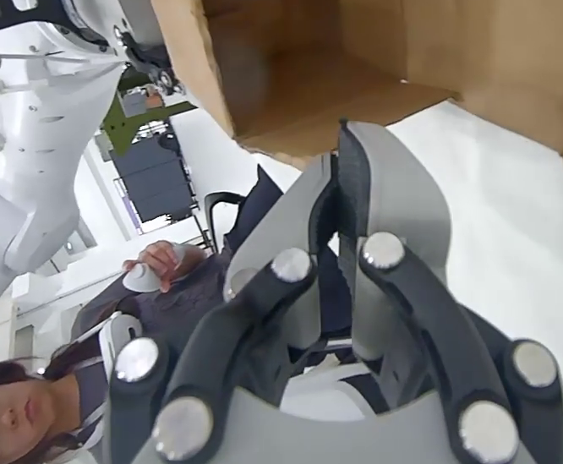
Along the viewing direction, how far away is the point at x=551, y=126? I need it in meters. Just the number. 0.102
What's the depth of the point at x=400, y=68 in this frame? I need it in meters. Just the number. 0.152
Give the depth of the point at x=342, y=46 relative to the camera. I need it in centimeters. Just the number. 18.0
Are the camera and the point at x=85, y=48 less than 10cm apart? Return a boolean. False
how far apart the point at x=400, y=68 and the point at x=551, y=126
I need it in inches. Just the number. 2.7
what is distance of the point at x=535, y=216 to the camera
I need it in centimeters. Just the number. 12.6
